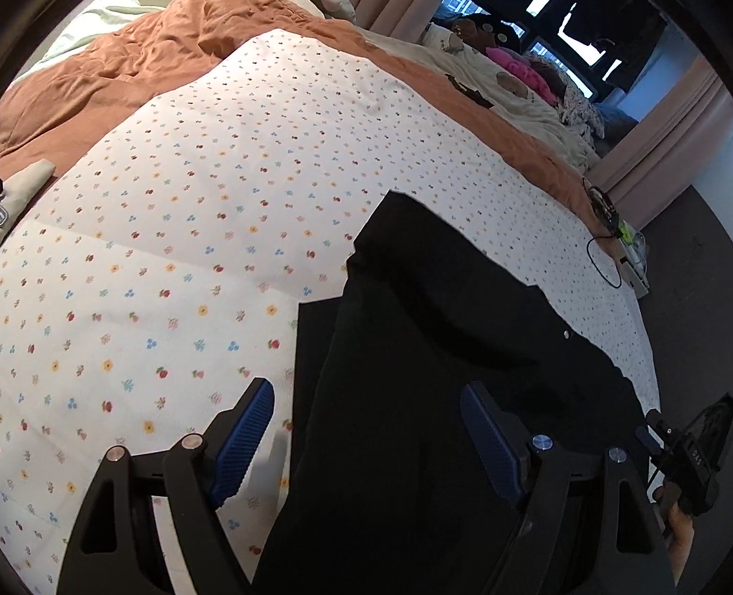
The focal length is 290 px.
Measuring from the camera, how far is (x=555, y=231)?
53.3 cm

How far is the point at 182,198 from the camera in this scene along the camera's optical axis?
0.705 feet

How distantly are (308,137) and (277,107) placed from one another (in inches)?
3.65

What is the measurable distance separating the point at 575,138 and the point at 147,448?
4.705 feet

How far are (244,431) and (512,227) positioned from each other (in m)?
0.491

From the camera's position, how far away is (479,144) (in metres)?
0.527

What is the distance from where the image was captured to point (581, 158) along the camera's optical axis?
0.853 m

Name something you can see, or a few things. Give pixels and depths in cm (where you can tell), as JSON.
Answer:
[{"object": "rust-brown blanket", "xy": [106, 81]}, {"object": "flowered sheet", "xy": [186, 214], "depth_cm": 21.0}, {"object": "black garment", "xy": [428, 389]}]

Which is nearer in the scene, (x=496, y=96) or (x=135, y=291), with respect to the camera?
(x=135, y=291)

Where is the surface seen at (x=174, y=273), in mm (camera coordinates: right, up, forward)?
(-141, 19, 180)

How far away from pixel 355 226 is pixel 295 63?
0.399 metres

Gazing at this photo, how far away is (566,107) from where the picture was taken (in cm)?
105.1

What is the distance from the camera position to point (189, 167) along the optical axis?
23.4 cm

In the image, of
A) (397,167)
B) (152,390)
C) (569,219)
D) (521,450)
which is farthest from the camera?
(569,219)

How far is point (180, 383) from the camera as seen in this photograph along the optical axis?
0.146 metres

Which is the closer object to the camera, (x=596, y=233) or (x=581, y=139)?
(x=596, y=233)

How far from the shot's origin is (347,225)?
0.921ft

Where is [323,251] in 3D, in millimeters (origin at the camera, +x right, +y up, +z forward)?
(-38, 40, 251)
